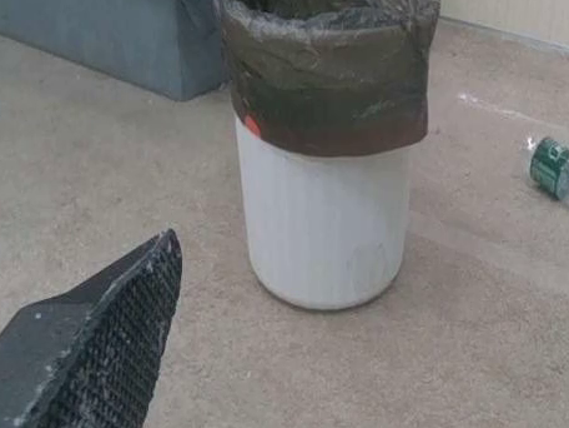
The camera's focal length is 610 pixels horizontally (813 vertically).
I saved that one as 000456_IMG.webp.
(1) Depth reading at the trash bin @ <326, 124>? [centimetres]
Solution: About 59.8 cm
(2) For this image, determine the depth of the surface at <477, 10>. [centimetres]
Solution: About 155.9 cm
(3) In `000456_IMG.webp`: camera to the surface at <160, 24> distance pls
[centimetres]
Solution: About 115.1 cm
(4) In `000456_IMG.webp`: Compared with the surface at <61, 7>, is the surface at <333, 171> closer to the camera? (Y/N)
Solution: Y
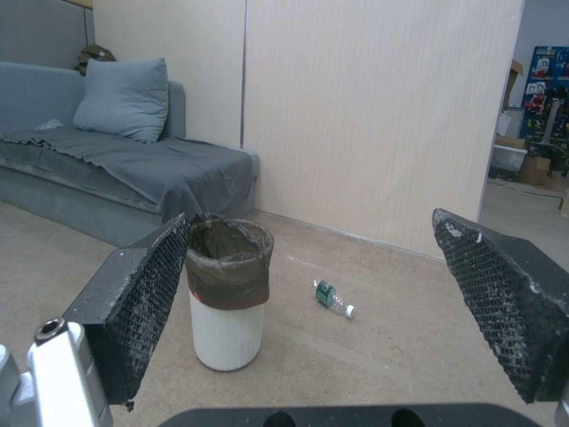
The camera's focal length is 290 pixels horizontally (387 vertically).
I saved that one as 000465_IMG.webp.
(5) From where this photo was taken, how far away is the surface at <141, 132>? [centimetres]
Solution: About 167.1 cm
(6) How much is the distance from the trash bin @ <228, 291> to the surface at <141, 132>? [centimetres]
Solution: About 130.3 cm
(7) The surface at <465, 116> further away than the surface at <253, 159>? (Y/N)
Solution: N
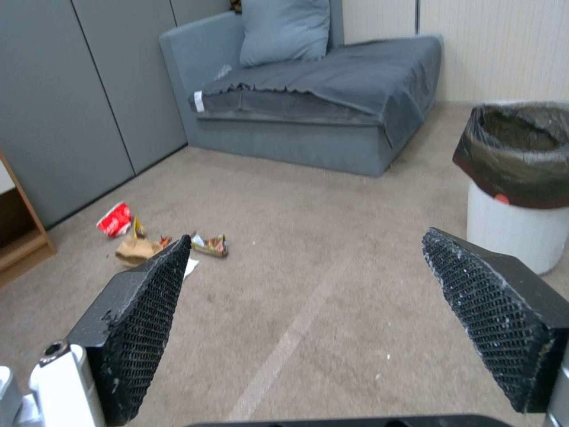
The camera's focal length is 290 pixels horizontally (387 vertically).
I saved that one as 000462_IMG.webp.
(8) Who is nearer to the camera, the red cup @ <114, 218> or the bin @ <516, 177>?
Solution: The bin
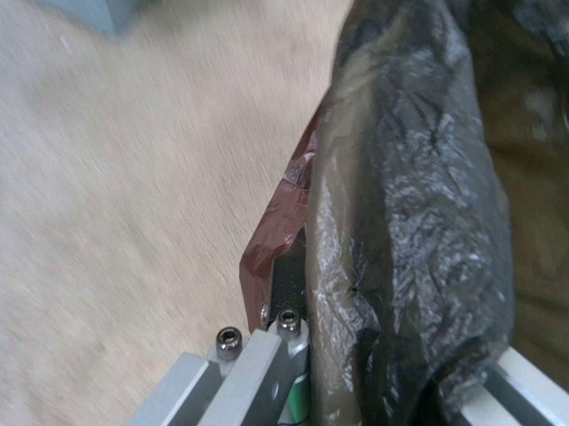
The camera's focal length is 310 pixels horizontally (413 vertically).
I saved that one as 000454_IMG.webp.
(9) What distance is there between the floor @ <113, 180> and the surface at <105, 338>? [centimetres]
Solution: About 12.8 cm
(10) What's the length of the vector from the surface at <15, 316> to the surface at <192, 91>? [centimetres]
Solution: About 25.4 cm
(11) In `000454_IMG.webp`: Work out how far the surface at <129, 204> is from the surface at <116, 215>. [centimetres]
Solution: About 1.5 cm
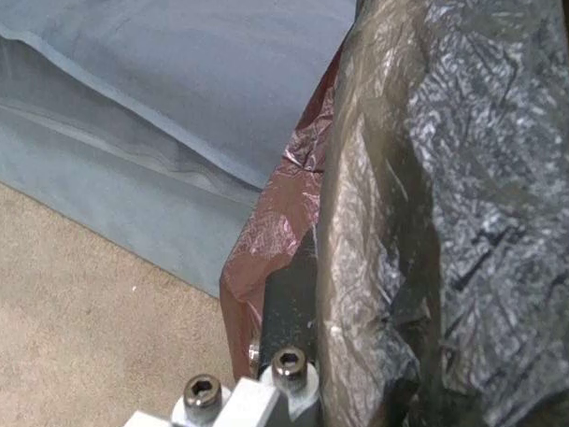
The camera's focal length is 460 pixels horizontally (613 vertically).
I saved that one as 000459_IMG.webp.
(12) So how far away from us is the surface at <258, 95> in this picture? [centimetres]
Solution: About 39.8 cm
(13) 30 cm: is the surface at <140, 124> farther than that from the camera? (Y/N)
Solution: Y
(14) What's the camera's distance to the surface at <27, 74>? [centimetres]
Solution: About 52.4 cm
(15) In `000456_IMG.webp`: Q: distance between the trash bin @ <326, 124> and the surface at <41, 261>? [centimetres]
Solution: About 41.3 cm
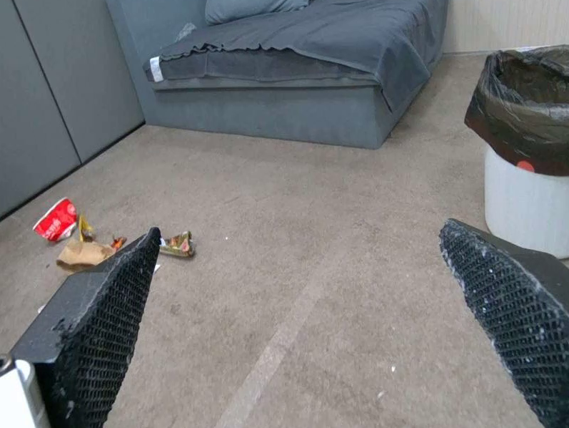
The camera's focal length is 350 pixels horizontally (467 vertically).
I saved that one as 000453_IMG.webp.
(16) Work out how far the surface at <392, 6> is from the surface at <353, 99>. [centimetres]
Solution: About 30.5 cm
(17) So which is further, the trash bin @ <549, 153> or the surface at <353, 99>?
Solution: The surface at <353, 99>
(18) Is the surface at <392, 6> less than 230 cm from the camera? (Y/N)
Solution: Y
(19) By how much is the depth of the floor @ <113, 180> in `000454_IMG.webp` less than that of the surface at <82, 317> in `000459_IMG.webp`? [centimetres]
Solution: 28.5 cm
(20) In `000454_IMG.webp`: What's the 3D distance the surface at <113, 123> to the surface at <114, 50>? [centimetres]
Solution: About 8.2 cm
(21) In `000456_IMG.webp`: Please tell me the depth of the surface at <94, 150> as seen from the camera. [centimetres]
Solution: About 102.6 cm
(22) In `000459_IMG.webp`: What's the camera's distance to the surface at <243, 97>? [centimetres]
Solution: About 40.2 cm
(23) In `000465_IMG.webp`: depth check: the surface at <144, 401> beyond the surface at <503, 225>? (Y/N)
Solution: N
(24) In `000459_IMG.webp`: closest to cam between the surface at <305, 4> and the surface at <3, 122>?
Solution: The surface at <305, 4>
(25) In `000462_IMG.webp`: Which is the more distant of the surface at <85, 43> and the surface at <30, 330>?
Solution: The surface at <85, 43>
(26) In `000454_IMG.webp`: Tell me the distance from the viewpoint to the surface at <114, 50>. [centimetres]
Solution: About 40.0 cm
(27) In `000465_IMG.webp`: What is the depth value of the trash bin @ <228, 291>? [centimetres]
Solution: About 69.0 cm
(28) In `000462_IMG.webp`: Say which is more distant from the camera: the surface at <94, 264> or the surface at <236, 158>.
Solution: The surface at <236, 158>
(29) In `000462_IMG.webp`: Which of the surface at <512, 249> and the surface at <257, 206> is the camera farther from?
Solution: The surface at <257, 206>
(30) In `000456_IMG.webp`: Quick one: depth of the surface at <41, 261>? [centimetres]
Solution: About 80.9 cm
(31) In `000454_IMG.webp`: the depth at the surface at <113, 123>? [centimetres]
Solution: About 37.1 cm
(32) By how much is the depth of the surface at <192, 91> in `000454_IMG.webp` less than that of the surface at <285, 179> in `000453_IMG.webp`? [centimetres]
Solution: 77.3 cm
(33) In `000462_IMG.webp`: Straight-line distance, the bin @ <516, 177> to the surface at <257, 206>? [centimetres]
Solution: About 85.1 cm
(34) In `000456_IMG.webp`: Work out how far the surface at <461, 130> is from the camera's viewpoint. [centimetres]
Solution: About 107.8 cm
